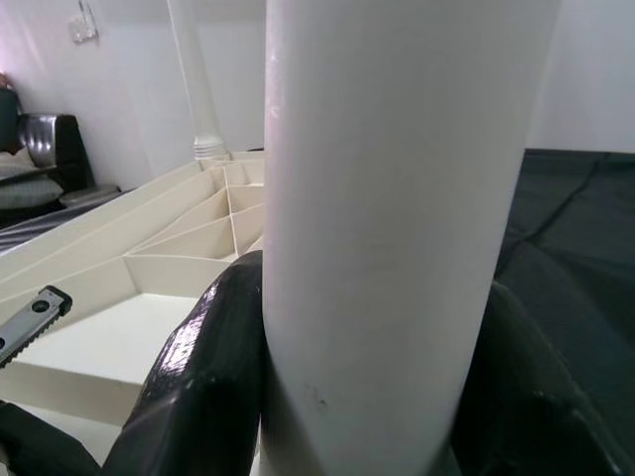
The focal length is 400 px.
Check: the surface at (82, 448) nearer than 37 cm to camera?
yep
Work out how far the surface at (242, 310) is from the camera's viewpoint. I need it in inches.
Approximately 2.5 in.
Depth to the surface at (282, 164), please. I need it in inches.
Roughly 2.3 in from the viewpoint.
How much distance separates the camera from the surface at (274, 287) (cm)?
Its depth is about 6.0 cm.
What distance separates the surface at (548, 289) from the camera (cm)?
Its depth is about 27.2 cm.
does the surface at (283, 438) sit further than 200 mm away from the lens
nope
